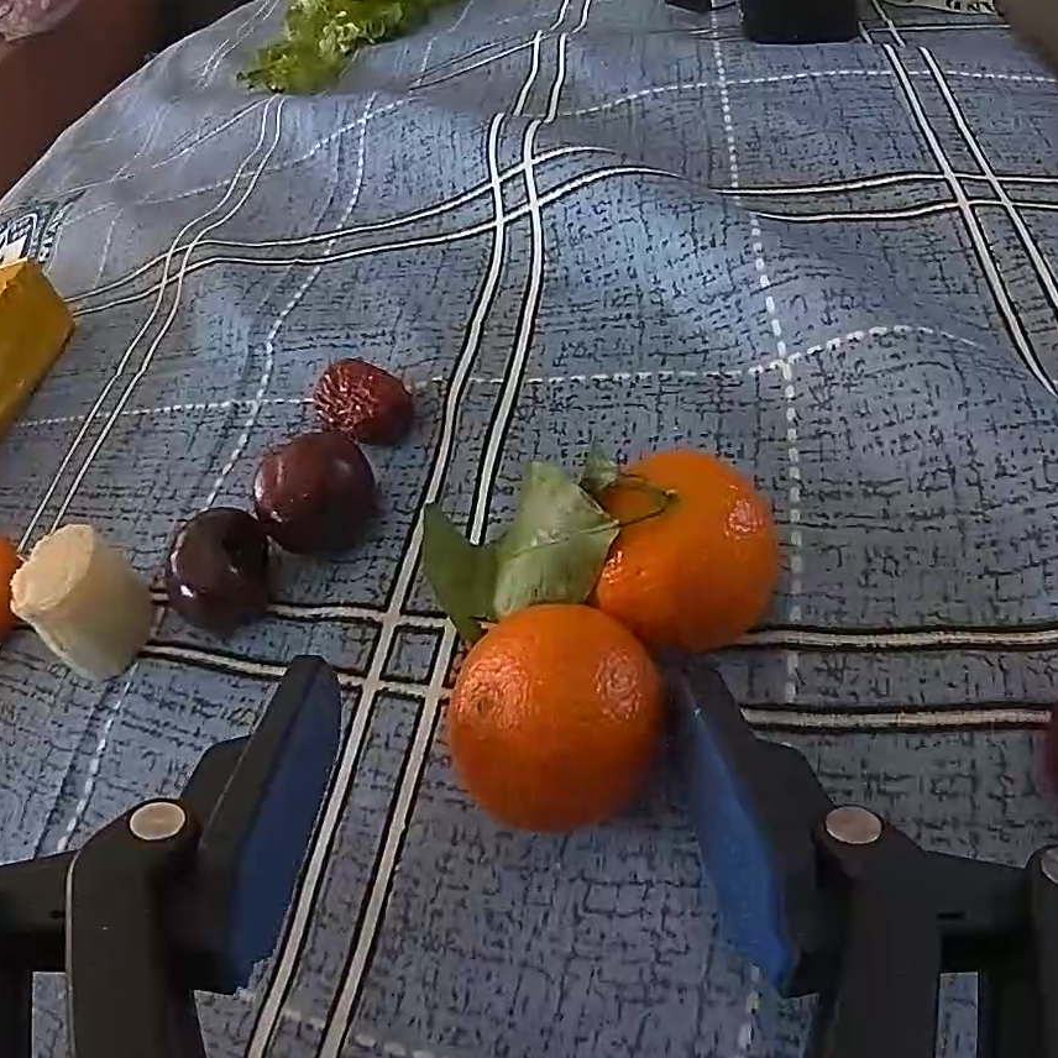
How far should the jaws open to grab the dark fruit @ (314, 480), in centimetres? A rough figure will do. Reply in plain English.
The real width of the dark fruit @ (314, 480) is roughly 3 centimetres.
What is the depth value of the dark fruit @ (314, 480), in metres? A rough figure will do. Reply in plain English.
In this image, the depth of the dark fruit @ (314, 480) is roughly 0.17 metres.
